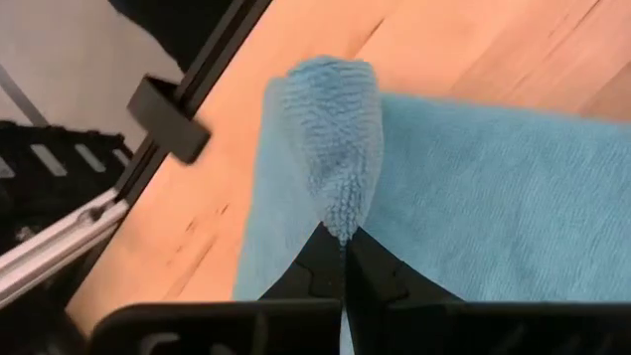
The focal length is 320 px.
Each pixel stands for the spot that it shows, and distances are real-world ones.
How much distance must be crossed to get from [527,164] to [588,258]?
4.8 centimetres

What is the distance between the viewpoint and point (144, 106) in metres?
0.20

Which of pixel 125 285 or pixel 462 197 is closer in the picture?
pixel 462 197

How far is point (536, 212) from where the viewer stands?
0.474 ft

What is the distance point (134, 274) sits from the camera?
223mm

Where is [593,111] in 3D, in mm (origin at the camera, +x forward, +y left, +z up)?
(136, -119, 28)

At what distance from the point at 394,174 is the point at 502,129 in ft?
0.17

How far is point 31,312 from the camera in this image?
212 mm

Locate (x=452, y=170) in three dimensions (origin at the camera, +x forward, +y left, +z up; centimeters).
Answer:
(15.5, -6.6, 0.3)

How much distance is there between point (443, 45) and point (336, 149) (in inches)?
3.65

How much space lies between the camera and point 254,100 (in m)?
0.18

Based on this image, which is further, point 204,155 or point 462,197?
point 204,155

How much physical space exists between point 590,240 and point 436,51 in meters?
0.11

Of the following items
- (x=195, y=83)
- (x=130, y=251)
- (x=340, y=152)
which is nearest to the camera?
(x=340, y=152)

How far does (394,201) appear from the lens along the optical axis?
163mm

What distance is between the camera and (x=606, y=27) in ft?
0.43

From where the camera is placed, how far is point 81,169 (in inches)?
13.91

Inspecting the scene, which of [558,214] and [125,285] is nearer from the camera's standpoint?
[558,214]

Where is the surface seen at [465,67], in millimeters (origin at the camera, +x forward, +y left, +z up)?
(150, -70, 52)

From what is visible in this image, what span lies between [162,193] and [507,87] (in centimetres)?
20.5

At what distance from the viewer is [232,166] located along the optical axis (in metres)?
0.19

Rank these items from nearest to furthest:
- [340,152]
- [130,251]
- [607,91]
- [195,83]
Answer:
[340,152] → [607,91] → [195,83] → [130,251]

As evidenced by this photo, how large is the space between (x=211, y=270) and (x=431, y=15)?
189mm
